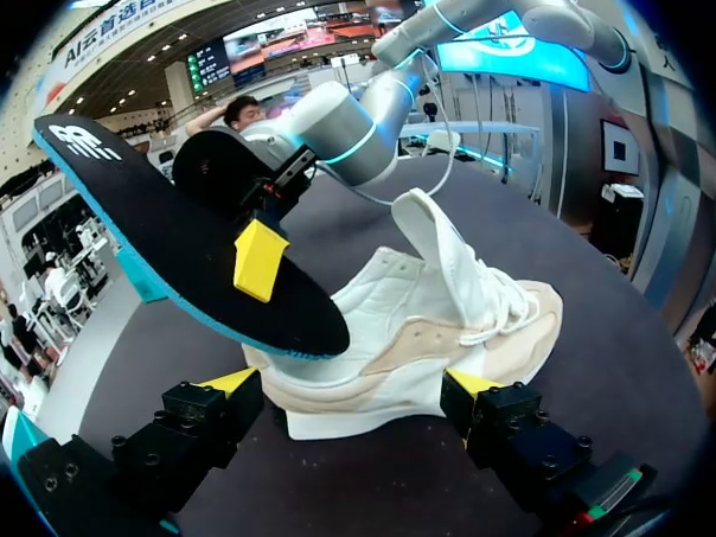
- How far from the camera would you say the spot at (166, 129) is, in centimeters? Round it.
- 511 cm
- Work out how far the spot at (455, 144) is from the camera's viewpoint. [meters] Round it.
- 1.48 m
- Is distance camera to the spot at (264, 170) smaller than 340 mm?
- yes
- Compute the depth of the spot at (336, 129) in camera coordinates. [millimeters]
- 273 mm
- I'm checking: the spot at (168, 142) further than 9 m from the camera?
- no
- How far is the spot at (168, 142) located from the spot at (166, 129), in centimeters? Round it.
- 50 cm
